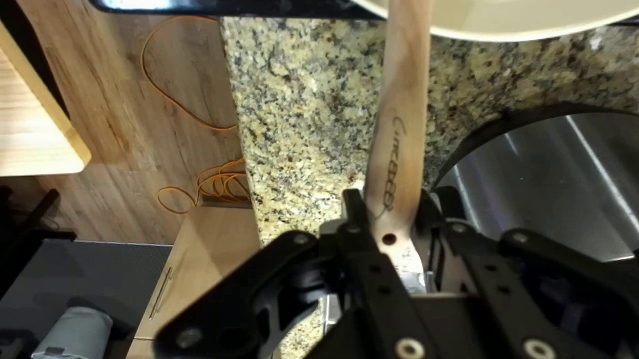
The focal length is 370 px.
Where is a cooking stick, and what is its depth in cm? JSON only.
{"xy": [399, 145], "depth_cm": 14.6}
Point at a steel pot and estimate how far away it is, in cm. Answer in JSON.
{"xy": [544, 175], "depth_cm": 27.2}
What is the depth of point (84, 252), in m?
2.210
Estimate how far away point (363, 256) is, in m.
0.104
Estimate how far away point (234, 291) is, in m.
0.095
